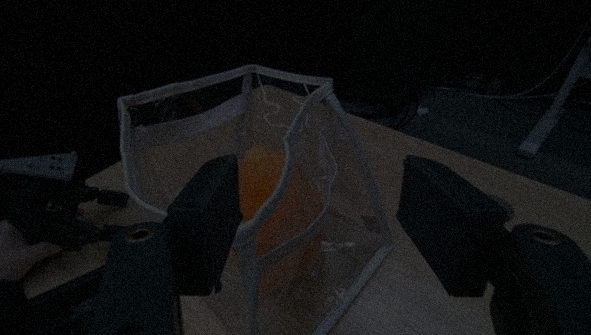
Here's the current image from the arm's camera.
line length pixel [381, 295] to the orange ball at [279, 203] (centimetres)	21
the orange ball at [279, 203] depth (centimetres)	18
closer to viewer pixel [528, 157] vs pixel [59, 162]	pixel [59, 162]
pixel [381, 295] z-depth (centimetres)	33
